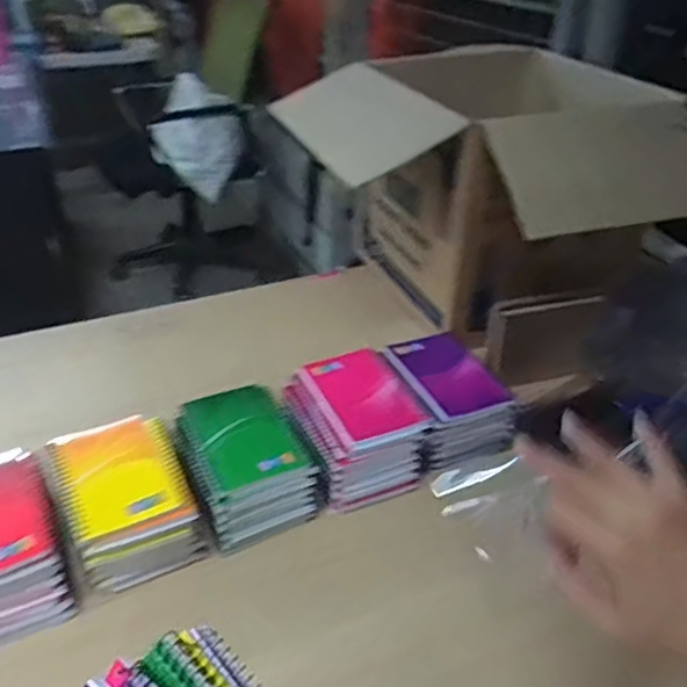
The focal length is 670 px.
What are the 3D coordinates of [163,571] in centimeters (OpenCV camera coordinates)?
(-15.8, 20.0, 58.9)

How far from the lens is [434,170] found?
0.800 metres

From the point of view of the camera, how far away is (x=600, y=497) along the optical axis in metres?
0.368

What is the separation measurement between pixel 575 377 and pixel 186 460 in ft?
1.513

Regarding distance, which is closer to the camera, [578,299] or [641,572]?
[641,572]

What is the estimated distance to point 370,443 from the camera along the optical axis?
62.4 cm

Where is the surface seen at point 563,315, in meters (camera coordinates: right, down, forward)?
(0.248, -0.032, 0.759)

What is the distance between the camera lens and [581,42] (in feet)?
3.652

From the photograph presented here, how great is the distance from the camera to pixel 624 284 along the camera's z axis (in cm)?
86.9

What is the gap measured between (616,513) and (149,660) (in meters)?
0.255

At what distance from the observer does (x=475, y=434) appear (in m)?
0.669

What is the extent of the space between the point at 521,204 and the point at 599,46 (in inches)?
16.65

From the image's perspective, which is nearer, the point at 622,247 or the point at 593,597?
the point at 593,597

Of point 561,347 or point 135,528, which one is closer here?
point 135,528

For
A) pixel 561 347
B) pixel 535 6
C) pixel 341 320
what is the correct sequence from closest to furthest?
pixel 561 347
pixel 341 320
pixel 535 6

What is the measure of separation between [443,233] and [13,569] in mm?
595

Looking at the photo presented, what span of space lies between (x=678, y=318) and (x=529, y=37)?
2.173 ft

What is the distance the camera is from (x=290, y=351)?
1022 mm

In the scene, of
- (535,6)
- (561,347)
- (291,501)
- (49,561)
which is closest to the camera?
(49,561)

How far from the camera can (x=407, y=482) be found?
0.670 metres

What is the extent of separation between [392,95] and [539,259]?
0.986 feet

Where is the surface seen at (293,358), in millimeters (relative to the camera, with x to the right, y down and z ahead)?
(-77, 22, 1023)

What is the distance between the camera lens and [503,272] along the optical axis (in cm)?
84.3
